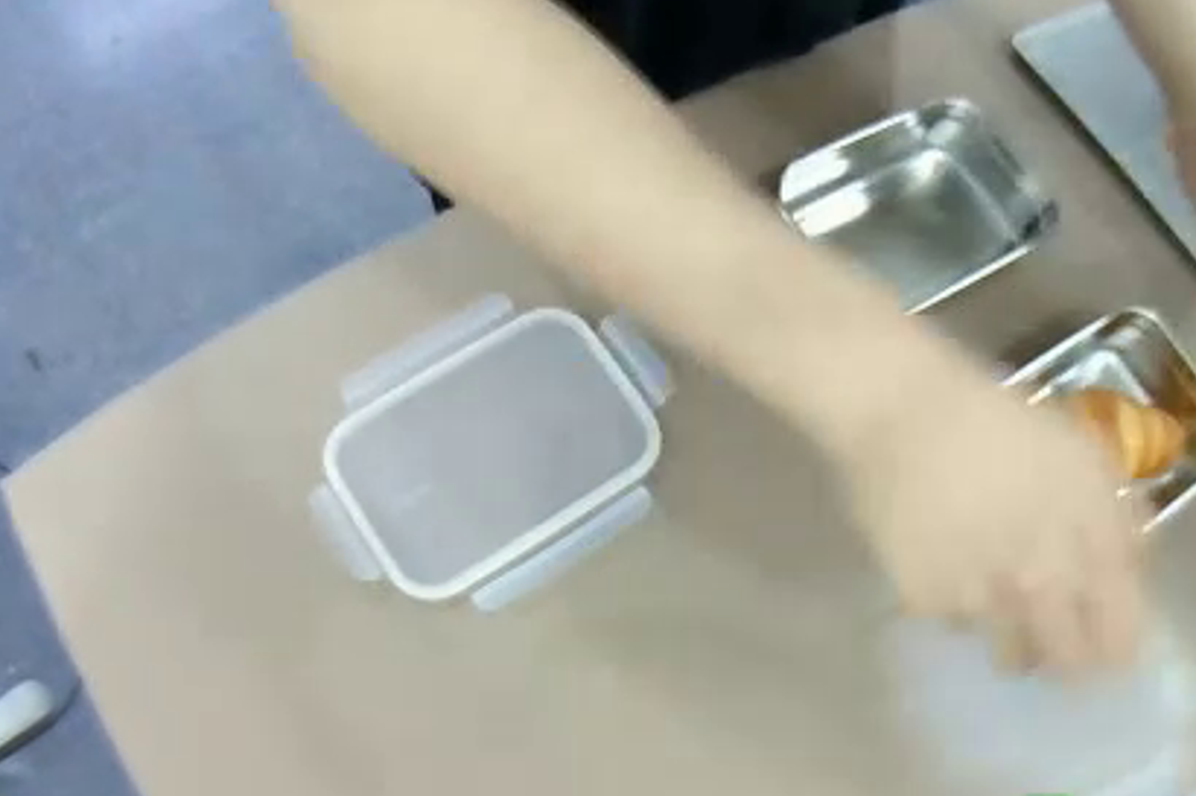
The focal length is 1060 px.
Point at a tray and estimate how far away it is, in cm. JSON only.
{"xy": [923, 196], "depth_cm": 72.9}
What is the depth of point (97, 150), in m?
1.587
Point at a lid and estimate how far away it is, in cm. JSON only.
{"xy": [488, 453], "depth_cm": 62.1}
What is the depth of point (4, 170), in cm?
154.6
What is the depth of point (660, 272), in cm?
40.7
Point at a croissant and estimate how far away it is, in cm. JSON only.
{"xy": [1142, 435], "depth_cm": 65.4}
